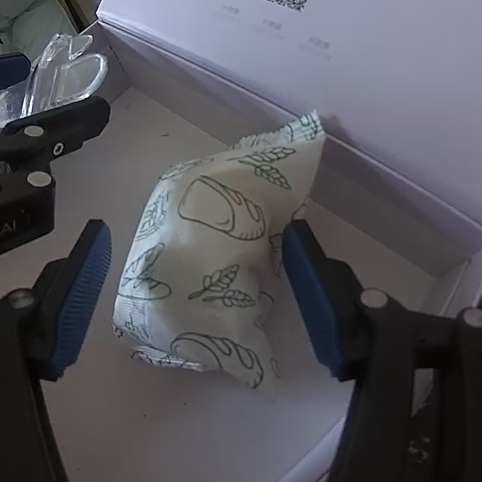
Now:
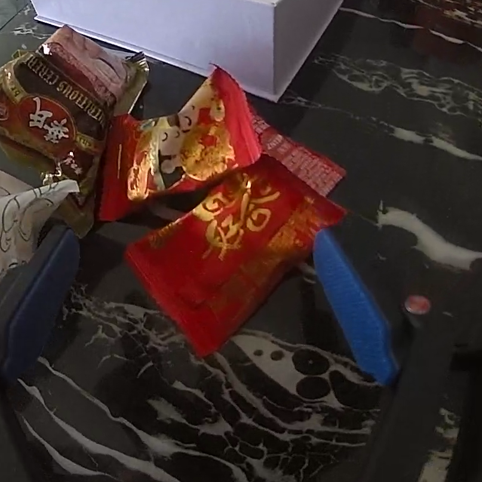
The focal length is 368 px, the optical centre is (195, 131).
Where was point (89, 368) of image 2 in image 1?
out of view
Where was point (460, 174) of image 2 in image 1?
out of view
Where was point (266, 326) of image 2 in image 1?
out of view
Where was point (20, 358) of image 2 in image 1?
on the gripper
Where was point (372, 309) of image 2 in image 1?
on the gripper
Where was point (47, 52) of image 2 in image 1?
out of view
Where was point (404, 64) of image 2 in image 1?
out of view
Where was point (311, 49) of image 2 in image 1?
out of view
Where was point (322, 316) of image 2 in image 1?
out of view
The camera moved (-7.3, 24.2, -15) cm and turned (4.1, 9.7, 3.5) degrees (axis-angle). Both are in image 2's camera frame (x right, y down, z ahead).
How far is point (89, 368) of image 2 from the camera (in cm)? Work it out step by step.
Same point in image 1: out of view, so can't triangulate
Depth by eye ≈ 12.1 cm
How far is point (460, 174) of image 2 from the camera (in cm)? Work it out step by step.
Same point in image 1: out of view, so can't triangulate
Depth by eye ≈ 14.6 cm
